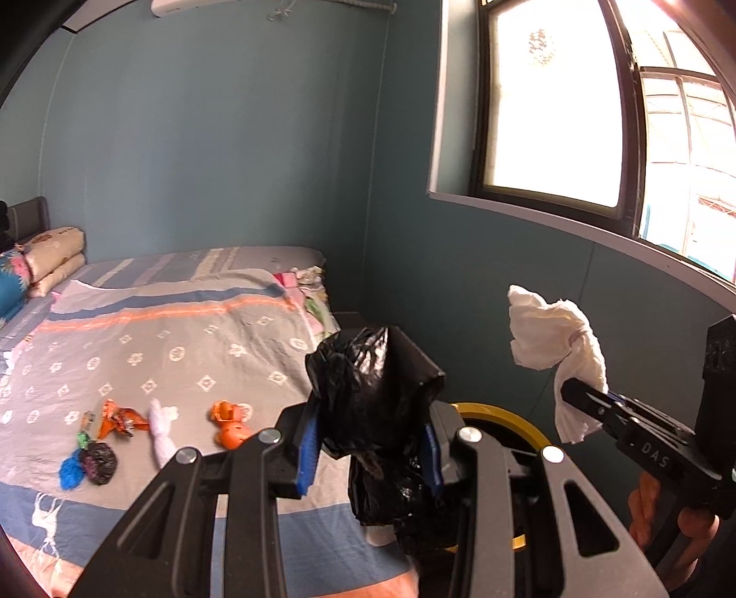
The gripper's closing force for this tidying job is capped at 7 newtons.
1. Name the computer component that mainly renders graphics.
the GPU (graphics card)
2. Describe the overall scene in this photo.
A bedroom with blue-green walls has a bed covered by a patterned sheet, with several small crumpled items lying on it. A gripper in the foreground holds a crumpled black plastic bag, and another gripper on the right holds a white item. A bright window is on the right, and a round yellow-rimmed object sits below it.
3. Is the surface at (252, 372) nearer than 10 inches to the camera or not?
No.
4. Is the crumpled black plastic bag at (368, 396) nearer to the point the photo was taken from than the point at (161, 428)?
Yes.
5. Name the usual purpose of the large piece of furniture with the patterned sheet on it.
sleeping or resting
6. Relative to the camera, is the surface at (362, 505) nearer than the surface at (298, 82)?
Yes.
7. How far away from the viewer does the surface at (454, 86) sit?
Approx. 29.9 inches.
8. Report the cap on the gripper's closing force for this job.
7 newtons
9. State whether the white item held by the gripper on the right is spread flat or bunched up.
bunched up
